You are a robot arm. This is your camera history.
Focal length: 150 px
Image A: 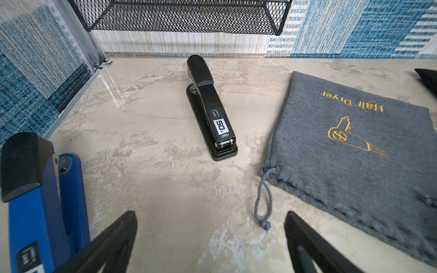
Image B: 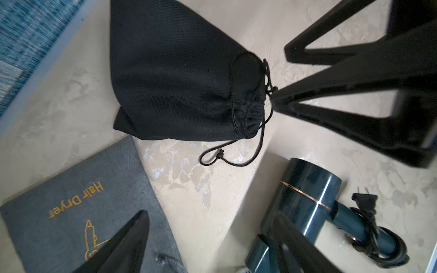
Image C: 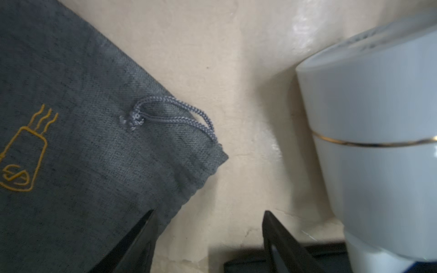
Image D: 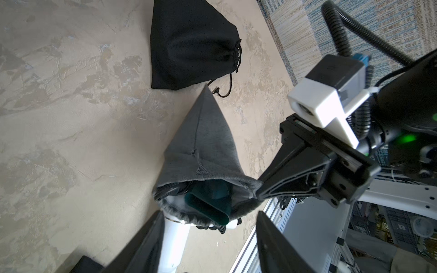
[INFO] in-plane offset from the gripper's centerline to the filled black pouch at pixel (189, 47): Left 0.04 meters / up 0.09 meters
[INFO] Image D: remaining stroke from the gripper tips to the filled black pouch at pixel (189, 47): 0.27 meters
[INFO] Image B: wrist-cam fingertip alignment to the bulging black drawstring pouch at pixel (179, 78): Left 0.04 meters / up 0.06 meters
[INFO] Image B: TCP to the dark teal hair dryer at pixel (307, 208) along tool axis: 0.07 meters
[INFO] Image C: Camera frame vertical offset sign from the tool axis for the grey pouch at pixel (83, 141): Up
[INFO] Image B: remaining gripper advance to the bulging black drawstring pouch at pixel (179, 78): 0.13 meters
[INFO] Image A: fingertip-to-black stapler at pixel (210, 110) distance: 0.12 meters
